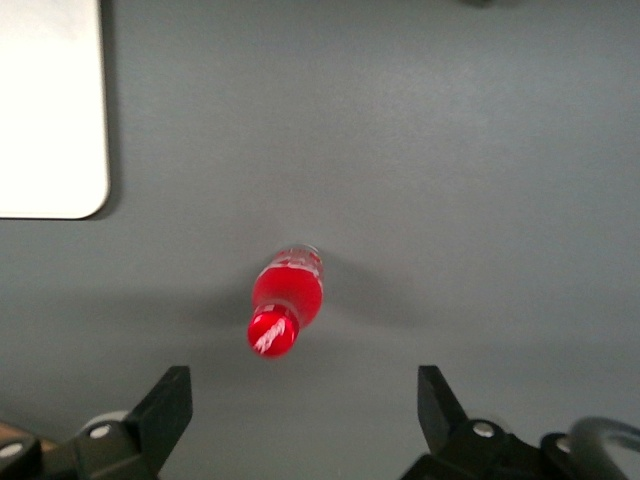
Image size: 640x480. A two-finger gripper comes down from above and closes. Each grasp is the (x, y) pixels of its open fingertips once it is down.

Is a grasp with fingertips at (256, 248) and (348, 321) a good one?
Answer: No

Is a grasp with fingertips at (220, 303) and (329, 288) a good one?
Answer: Yes

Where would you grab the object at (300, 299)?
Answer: [[242, 293], [320, 322]]

